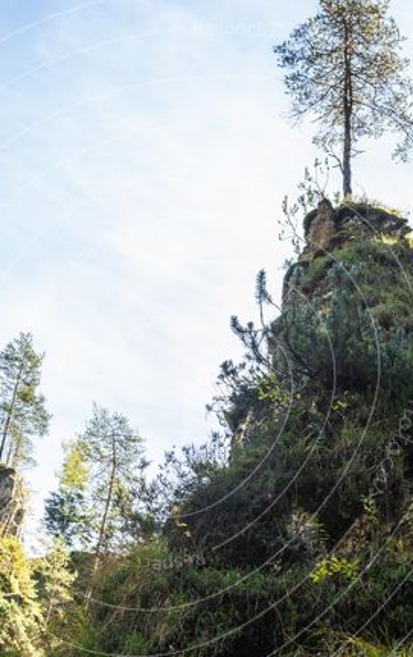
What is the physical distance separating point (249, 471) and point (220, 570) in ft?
5.21

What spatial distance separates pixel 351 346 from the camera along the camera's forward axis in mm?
8505

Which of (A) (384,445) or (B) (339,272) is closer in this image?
(A) (384,445)

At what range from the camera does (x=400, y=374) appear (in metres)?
8.10

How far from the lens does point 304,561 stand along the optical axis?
6.27 meters

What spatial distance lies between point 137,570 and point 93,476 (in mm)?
1354

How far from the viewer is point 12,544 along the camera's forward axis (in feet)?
17.0

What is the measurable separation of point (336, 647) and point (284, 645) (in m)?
0.50

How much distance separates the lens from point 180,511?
23.5 ft

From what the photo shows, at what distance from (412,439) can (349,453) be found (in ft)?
2.62

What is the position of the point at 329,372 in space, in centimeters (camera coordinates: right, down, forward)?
(175, 66, 854)

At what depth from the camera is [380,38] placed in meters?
20.8

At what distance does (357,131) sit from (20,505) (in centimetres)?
1875

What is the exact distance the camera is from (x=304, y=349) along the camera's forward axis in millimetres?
8779

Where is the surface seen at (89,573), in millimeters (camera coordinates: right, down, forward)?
(-1315, 2734, 6252)

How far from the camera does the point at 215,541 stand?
6.70 meters

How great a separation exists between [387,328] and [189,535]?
16.1 ft

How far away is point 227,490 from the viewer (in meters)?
7.27

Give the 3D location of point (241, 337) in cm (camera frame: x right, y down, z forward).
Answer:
(52, 18, 898)

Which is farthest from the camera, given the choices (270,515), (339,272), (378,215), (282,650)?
(378,215)

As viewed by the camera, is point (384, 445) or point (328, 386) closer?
point (384, 445)

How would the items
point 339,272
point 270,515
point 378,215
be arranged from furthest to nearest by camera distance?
point 378,215 > point 339,272 > point 270,515
